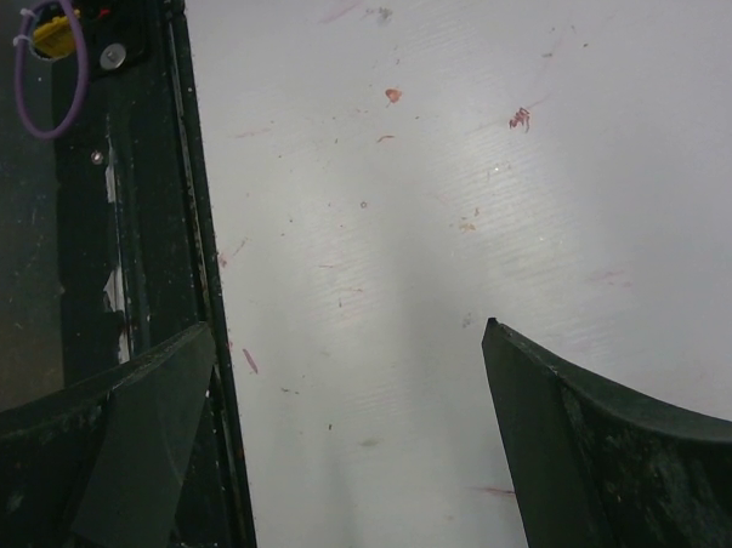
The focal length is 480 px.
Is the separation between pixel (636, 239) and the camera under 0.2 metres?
No.
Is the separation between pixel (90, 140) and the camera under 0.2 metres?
No.
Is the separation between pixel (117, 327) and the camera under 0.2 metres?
No.
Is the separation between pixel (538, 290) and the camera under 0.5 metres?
Yes.
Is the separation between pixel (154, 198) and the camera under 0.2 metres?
No.
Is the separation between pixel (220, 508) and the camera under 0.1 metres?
No.
